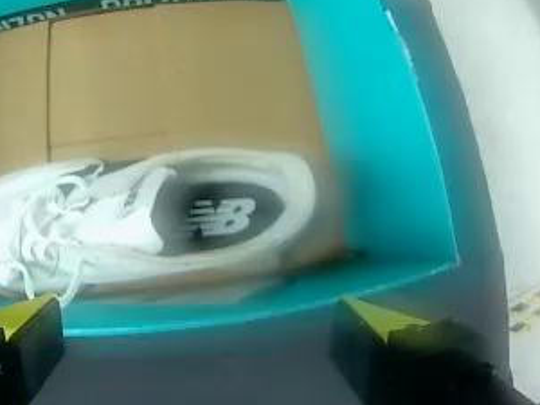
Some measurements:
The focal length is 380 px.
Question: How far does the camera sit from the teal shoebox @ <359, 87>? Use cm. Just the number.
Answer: 26.7

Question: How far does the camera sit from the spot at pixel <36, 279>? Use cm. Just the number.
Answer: 25.5

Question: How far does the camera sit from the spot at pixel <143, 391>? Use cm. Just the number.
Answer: 29.2

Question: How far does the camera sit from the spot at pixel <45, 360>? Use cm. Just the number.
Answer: 8.4

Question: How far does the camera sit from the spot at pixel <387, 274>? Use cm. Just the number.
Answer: 21.0

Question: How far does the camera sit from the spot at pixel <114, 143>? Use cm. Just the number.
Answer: 30.9

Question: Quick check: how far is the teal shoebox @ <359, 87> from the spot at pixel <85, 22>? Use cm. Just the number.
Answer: 26.9

